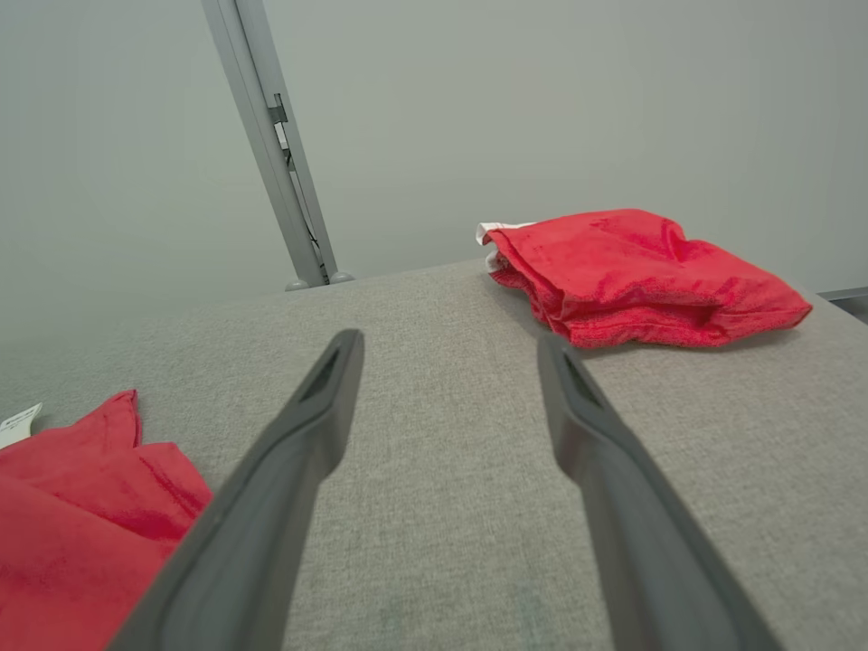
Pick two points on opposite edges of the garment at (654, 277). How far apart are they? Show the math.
Actual size ≈ 17.3 cm
Endpoints: (495, 280), (774, 276)
Apparent size = √((774 - 495)² + (280 - 276)²) = 279 px
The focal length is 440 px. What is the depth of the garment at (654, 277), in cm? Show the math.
Depth = focal length · actual size / apparent size = 440 · 17.3 / 279 = 27.3 cm
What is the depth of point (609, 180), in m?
0.65
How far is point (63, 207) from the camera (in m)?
0.58
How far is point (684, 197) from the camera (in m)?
0.67
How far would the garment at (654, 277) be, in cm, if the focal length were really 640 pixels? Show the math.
Depth = focal length · actual size / apparent size = 640 · 17.3 / 279 = 39.7 cm
